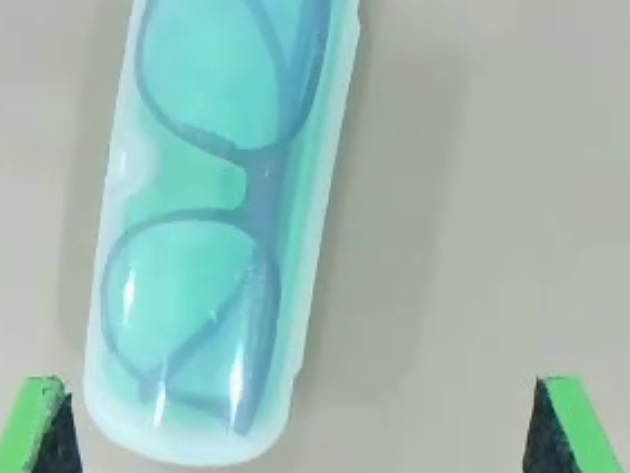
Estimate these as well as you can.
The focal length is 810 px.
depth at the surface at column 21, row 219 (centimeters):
24.0
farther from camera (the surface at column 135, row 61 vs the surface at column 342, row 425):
surface at column 342, row 425
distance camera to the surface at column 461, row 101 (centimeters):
23.9
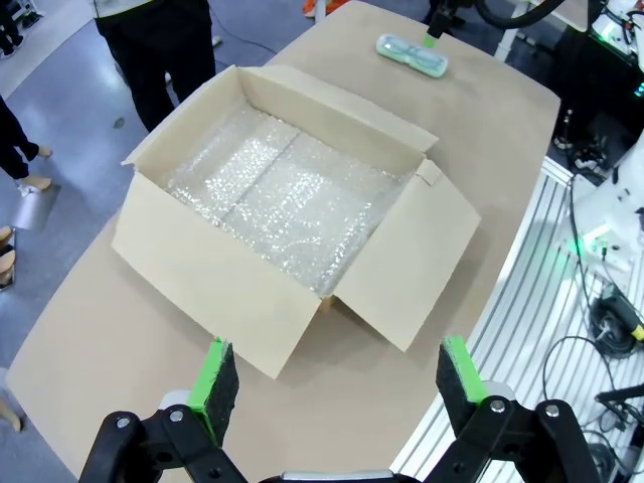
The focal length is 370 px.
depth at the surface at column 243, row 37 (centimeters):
209.7
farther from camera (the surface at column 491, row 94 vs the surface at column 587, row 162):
surface at column 587, row 162
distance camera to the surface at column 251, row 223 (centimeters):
55.3
